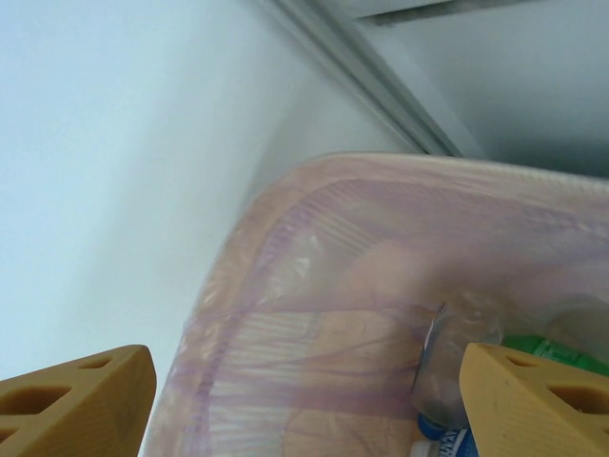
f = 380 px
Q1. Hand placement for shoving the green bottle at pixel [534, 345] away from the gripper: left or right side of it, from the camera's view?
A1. Left.

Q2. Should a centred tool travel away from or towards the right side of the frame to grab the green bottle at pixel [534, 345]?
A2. Towards.

